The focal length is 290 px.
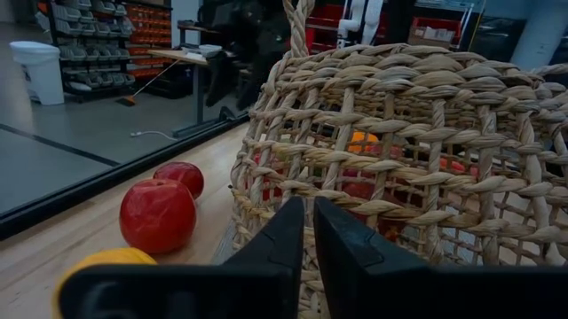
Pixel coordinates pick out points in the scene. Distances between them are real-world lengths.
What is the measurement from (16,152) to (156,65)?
82.45 inches

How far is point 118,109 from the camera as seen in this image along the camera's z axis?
3059 mm

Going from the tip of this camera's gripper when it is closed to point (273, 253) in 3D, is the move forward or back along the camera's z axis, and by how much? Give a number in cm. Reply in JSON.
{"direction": "back", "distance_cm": 4.6}

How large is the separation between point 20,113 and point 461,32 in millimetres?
5484

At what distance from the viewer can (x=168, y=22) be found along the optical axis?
149.56 inches

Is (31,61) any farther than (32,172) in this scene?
Yes

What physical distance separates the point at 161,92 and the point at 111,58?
26.46 inches

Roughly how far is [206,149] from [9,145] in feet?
7.54

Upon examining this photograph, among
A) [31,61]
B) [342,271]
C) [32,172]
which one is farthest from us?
[31,61]

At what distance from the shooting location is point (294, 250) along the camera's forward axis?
6.6cm

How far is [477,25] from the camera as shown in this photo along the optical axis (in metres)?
4.32

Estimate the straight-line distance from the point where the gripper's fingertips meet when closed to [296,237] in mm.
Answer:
40

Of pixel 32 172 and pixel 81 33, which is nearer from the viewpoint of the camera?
pixel 32 172

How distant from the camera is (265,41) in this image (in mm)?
406

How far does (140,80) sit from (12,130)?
162.3 cm

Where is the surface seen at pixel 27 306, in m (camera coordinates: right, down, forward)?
(-0.211, 0.119, 0.233)

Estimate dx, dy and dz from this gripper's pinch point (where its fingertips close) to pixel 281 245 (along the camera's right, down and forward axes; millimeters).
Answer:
(-11, 1, -42)

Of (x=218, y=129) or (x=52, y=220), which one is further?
(x=218, y=129)

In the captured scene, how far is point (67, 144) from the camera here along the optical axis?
2.13 metres

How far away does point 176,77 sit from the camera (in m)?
3.70

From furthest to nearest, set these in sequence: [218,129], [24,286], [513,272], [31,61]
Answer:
[31,61] > [218,129] > [24,286] > [513,272]

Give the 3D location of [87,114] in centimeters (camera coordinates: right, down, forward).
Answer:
(-193.4, -45.2, 276.6)

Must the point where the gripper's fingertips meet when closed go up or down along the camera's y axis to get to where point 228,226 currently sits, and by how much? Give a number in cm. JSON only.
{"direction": "down", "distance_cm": 6.3}

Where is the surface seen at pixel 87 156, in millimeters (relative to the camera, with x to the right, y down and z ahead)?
(-1432, -34, 2048)

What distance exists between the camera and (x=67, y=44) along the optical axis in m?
2.86

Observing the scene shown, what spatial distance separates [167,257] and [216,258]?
51 millimetres

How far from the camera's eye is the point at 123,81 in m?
3.39
